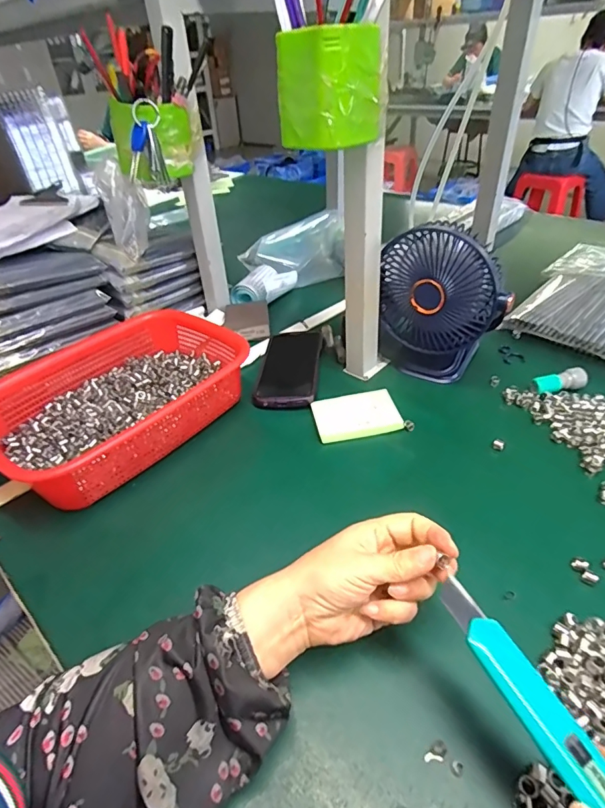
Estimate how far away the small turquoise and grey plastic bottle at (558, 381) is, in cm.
55.0
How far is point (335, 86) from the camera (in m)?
0.35
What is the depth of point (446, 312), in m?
0.51
